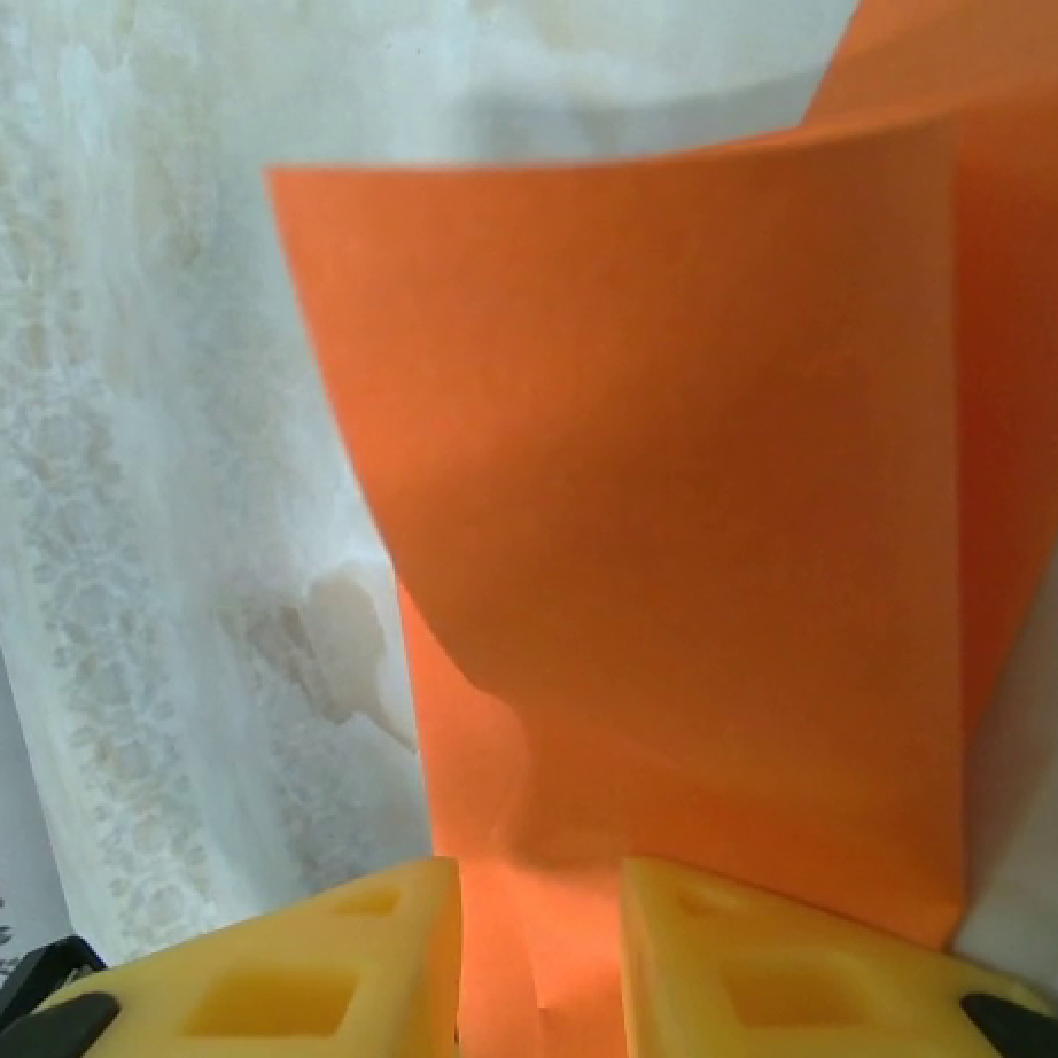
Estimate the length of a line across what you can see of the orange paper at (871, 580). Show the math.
Real size ≈ 6.0 cm
Endpoints: (774, 136), (948, 929)
Size in pixels = sqrt((948 - 774)^2 + (929 - 136)^2) = 812 px
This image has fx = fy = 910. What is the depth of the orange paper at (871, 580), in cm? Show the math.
Distance = focal length * real size / size in pixels = 910 * 6.0 / 812 = 6.7 cm
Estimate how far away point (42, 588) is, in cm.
37.9
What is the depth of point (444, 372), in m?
0.094
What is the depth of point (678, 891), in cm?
8.1
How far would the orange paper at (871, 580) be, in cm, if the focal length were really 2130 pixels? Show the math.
Distance = focal length * real size / size in pixels = 2130 * 6.0 / 812 = 15.7 cm
